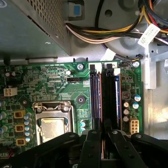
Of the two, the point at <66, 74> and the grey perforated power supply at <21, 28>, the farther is the point at <66, 74>.
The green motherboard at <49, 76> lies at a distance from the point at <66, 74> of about 23 millimeters.
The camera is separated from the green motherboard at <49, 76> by 183 millimeters.
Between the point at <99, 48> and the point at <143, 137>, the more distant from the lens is the point at <99, 48>.
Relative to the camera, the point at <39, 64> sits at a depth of 184 millimeters.
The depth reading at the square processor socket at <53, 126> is 182 millimeters.
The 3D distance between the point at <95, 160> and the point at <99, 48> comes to 143 millimeters.
